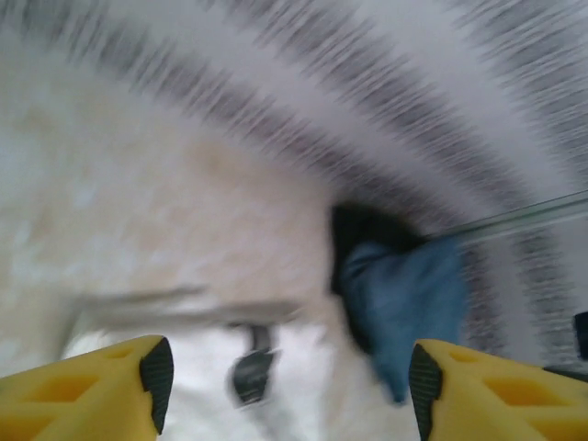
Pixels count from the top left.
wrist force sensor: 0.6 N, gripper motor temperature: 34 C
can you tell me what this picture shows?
a blurry view past two yellow gripper fingers of a pale surface with a white item with a dark mark, a bunched-up blue cloth and some grey and white material.

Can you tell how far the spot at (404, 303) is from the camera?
about 56.5 cm

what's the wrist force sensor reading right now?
0.6 N

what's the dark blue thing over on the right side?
it looks like a crumpled piece of blue cloth, maybe some clothing.

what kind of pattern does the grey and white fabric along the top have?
striped

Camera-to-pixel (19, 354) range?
about 27.5 cm

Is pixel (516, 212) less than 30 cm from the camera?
no

